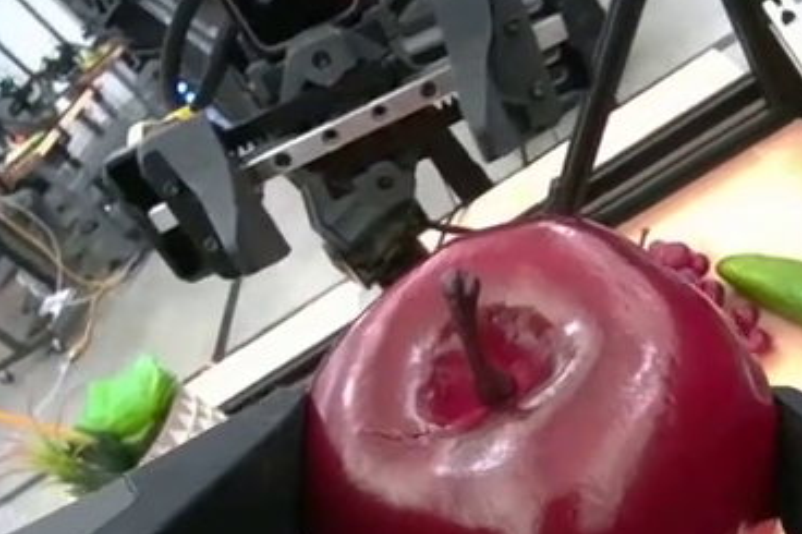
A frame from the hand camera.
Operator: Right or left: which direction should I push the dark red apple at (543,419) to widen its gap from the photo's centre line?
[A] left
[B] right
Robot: B
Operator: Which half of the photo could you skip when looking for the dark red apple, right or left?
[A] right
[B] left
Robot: B
